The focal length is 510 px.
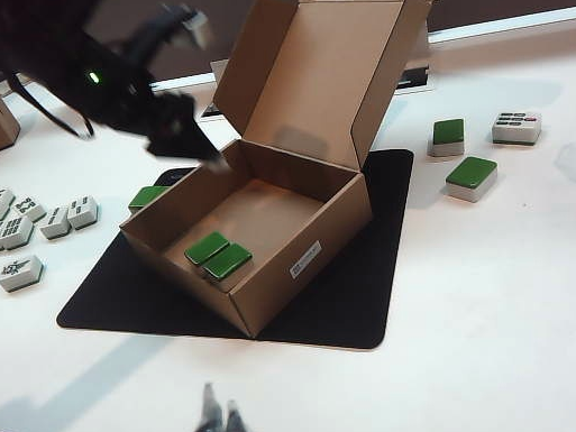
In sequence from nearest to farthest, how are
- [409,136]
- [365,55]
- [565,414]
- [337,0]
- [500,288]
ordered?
[565,414] < [500,288] < [365,55] < [337,0] < [409,136]

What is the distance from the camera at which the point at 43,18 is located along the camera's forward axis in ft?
1.243

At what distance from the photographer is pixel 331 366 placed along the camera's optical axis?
419 millimetres

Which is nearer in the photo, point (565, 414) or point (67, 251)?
point (565, 414)

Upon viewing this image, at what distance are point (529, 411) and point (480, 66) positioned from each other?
520 mm

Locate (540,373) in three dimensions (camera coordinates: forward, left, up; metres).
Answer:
(0.370, -0.179, -0.112)

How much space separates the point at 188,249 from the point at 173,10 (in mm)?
240

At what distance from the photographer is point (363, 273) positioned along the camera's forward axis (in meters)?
0.488

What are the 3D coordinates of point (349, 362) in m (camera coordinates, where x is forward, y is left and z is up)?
(0.418, -0.050, -0.120)

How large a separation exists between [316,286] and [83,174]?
0.515 metres

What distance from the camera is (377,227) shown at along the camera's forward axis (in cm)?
53.2

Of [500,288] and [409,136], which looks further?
[409,136]

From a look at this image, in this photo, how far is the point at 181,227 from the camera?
0.613 metres

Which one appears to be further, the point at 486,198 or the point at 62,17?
the point at 486,198

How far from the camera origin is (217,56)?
0.932 metres

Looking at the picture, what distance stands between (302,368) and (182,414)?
0.107 m

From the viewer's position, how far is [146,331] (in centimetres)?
50.8

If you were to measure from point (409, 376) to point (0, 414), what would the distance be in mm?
382

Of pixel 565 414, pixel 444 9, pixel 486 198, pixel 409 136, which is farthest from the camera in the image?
pixel 444 9

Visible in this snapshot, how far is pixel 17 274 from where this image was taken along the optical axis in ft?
2.027

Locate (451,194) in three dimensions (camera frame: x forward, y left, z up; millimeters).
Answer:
(538, -170, 22)

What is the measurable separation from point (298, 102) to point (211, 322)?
27.3cm

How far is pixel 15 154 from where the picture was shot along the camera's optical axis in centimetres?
98.4
